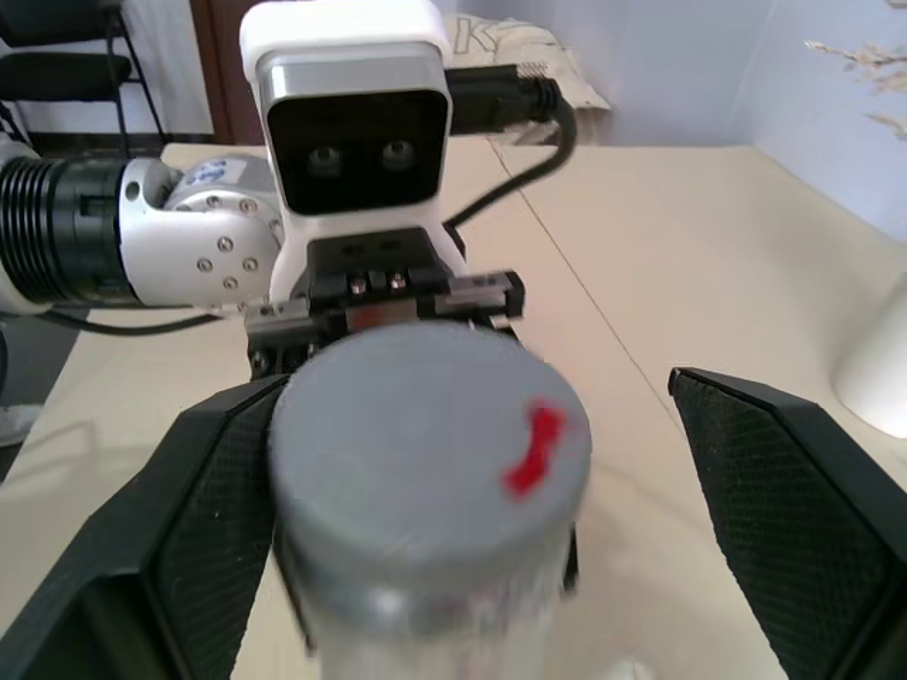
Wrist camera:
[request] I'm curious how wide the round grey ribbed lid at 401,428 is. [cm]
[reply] Roughly 4.5 centimetres.
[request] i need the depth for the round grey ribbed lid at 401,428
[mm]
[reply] Roughly 82 millimetres.
